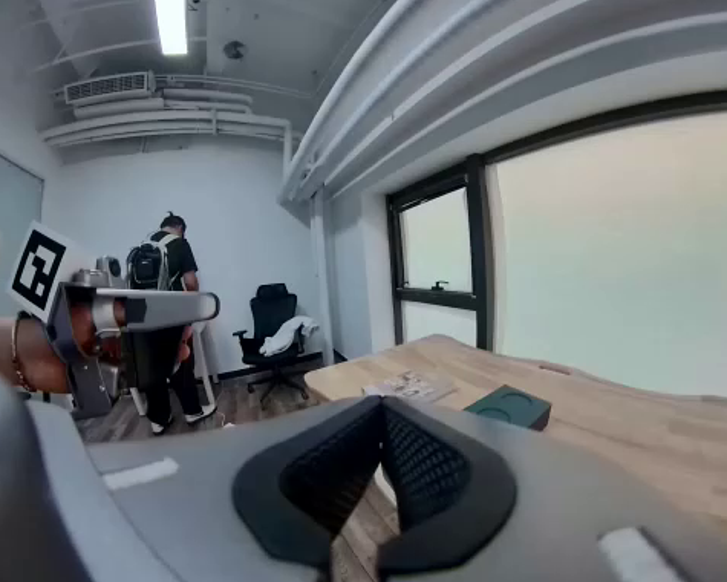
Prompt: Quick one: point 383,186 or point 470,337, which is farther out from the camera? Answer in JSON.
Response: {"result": "point 383,186"}

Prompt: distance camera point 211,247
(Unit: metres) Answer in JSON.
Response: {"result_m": 2.24}

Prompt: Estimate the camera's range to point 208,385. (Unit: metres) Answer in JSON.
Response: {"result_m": 1.93}

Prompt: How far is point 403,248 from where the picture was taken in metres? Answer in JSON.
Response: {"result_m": 2.01}

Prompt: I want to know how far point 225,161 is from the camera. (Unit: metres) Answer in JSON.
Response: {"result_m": 2.19}

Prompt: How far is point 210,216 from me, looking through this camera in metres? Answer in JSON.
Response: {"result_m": 2.20}

